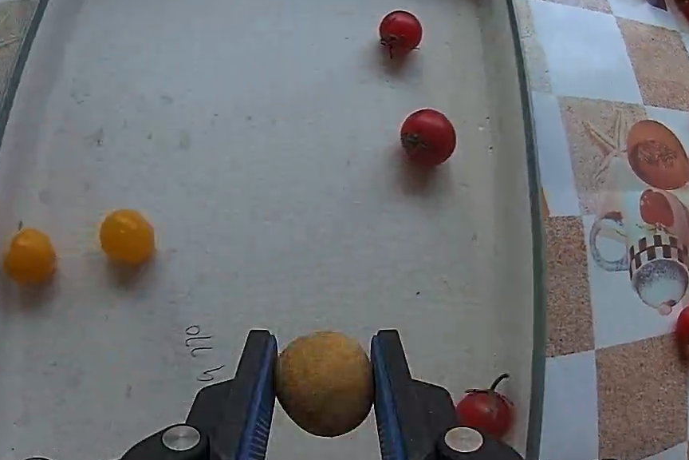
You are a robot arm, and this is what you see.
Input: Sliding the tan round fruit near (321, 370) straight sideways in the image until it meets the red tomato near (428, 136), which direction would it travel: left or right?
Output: Right
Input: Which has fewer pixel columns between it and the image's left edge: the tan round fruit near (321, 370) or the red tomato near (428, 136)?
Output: The tan round fruit
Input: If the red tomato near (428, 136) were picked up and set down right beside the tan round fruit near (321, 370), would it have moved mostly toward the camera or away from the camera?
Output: Toward the camera
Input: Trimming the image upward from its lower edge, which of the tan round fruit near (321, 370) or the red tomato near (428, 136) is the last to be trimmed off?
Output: The red tomato
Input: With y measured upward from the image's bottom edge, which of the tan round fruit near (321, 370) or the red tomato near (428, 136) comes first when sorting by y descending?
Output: The red tomato
